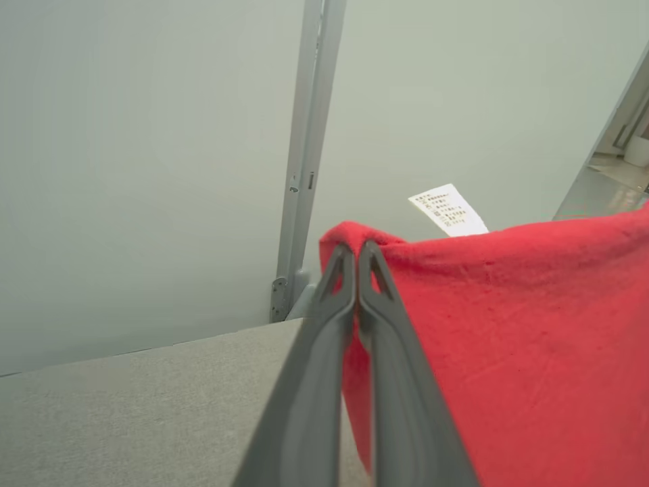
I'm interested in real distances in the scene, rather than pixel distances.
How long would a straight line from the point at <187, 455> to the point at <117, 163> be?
38.7 cm

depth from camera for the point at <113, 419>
36.3 cm

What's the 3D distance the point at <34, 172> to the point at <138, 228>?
14.6 cm

